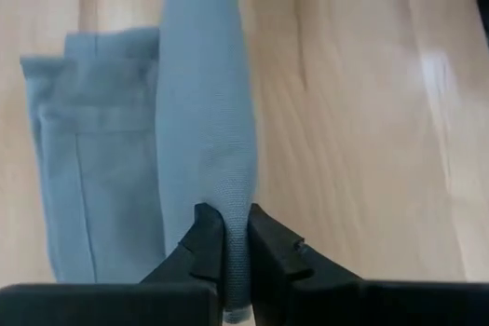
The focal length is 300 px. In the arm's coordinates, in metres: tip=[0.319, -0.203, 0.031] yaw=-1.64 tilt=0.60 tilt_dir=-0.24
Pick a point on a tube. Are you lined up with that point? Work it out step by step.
Tube: at (208, 121)
Spot straight below the gripper: (214, 228)
Error right in the image ≈ -0.008 m
Error up in the image ≈ 0.035 m
Image right, in the arm's axes = (cos(yaw), sin(yaw)) = (cos(-1.64), sin(-1.64)) = (-0.069, -0.998)
Image up, in the arm's axes = (-sin(yaw), cos(yaw)) = (0.998, -0.069)
Move = error right * image right + error up * image up = -0.008 * (-0.069, -0.998) + 0.035 * (0.998, -0.069) = (0.035, 0.006) m
New position = tip + move = (0.319, -0.203) + (0.035, 0.006) = (0.354, -0.197) m
Length of the move = sqrt(0.035^2 + 0.006^2) = 0.036 m
Lined up (within 0.02 m)? 0.036 >= 0.02, so no
